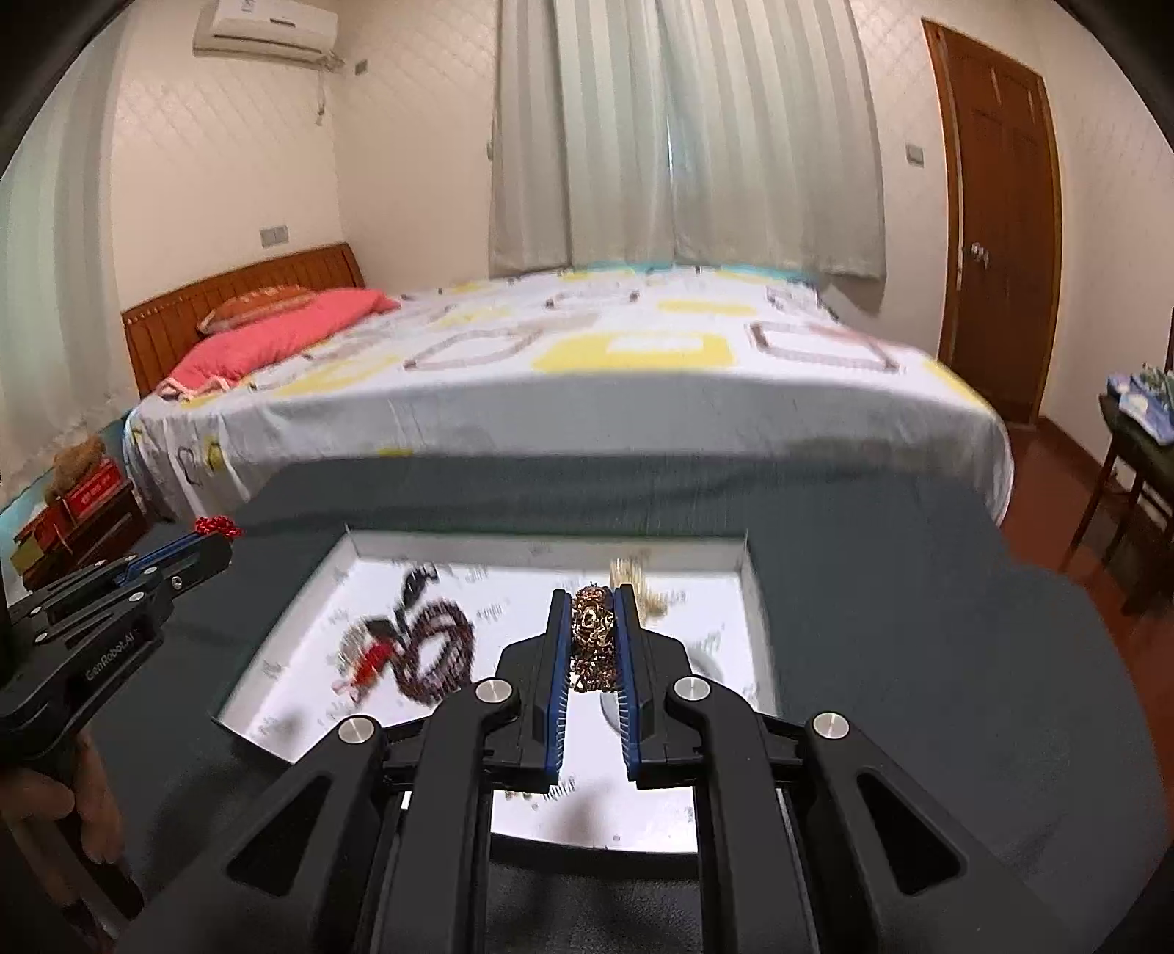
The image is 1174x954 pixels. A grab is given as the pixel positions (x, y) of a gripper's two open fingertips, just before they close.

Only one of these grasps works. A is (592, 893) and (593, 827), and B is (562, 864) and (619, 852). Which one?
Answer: A

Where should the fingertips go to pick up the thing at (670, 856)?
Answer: [[596, 883], [602, 835]]

